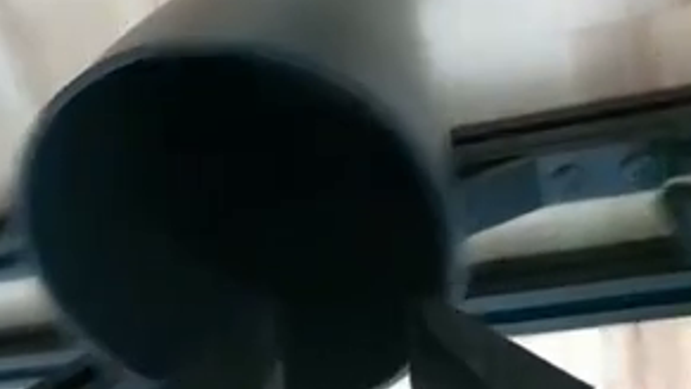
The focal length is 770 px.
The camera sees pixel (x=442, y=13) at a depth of 238 millimetres.
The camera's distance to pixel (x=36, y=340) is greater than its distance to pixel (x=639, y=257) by 54 millimetres.
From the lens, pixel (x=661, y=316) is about 263 millimetres away.
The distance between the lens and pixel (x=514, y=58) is 243 millimetres.
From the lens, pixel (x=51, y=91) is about 264 millimetres away.
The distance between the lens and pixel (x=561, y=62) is 243 millimetres.
